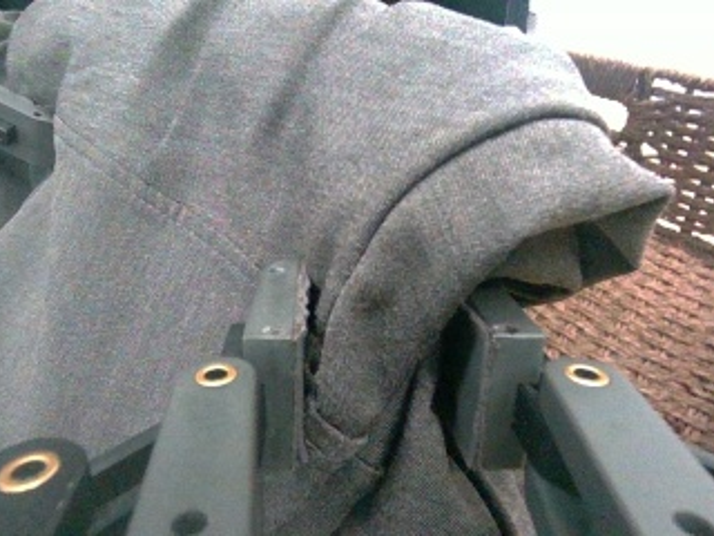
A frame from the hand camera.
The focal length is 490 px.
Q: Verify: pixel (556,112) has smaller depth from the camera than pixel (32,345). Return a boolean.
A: True
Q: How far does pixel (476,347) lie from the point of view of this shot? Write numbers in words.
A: Eight centimetres
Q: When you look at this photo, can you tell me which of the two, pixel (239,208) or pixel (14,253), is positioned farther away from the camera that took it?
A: Pixel (14,253)
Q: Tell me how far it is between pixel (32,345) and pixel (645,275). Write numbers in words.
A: Thirty-eight centimetres
